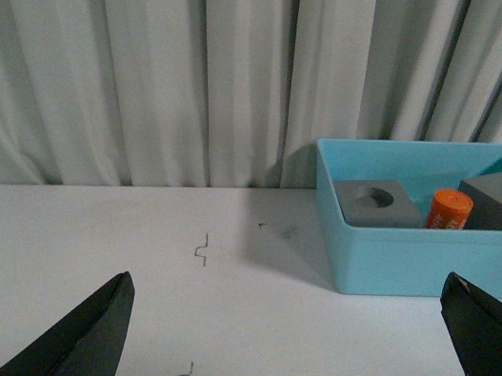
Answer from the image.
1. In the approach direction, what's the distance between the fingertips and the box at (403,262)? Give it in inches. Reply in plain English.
Projected onto the approach axis, the distance from the fingertips to the box at (403,262) comes to 9.7 in.
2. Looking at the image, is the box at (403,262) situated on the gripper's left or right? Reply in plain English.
The lateral correction needed for the box at (403,262) is to the right.
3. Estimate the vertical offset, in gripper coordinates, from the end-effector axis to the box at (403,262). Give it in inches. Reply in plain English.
The gripper's vertical error to the box at (403,262), expressed in its own frame, is 7.9 in down.
